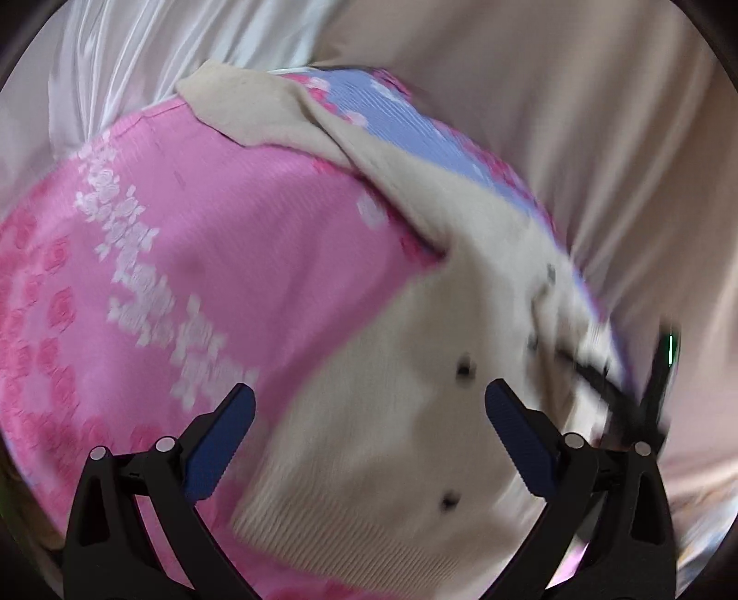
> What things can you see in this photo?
I can see a buttoned knit garment, a floral cloth under it, draped pale fabric around it, and black gripper parts.
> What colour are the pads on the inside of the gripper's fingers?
The pads are dark blue.
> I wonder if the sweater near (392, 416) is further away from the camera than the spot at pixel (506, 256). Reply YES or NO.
NO
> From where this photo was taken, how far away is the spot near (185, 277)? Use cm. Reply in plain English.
The camera sees the spot near (185, 277) at a depth of 17.8 cm.
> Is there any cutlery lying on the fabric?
No, there isn't.
